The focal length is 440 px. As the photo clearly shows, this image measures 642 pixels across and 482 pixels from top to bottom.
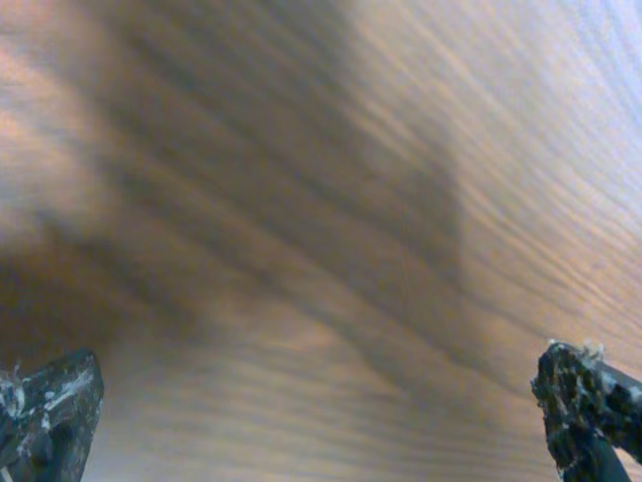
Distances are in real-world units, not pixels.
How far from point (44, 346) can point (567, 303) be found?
0.227m

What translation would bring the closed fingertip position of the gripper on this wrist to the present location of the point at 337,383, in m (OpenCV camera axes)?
(0.008, 0.013, 0.049)

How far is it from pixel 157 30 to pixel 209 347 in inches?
3.28

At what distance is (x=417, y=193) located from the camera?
15.9 cm

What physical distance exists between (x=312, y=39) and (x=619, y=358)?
25.6cm

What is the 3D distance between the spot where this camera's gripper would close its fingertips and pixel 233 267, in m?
0.044

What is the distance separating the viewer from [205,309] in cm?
11.7

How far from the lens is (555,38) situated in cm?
20.3

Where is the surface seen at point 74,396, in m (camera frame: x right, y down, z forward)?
(-0.048, 0.030, 0.083)

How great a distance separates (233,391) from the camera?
12.3 cm

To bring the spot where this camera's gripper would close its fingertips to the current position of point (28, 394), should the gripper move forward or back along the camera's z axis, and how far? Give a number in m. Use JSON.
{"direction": "back", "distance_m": 0.018}

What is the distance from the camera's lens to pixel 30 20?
0.301 ft

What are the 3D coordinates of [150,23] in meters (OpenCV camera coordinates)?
(-0.042, -0.054, 0.105)

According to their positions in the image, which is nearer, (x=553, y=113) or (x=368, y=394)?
(x=368, y=394)

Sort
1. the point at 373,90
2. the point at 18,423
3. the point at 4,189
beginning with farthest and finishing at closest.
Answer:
the point at 373,90 → the point at 4,189 → the point at 18,423

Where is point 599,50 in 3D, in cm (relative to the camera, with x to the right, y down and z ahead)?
(14.5, -9.9, 22.6)

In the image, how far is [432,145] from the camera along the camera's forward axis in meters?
0.162

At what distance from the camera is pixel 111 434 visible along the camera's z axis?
10.6 centimetres

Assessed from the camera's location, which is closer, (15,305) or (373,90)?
(15,305)

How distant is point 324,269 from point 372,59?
0.235ft

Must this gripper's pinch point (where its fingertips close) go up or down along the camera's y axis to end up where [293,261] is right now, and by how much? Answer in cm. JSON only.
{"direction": "up", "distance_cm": 2.8}

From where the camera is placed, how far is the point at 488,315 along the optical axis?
18.7cm

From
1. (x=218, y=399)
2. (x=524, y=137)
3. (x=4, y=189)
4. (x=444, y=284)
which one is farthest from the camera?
(x=524, y=137)

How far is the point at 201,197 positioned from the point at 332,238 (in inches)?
1.75

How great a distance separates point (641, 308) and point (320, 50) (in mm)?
264

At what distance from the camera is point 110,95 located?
101 mm

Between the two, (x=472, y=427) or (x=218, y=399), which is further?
(x=472, y=427)
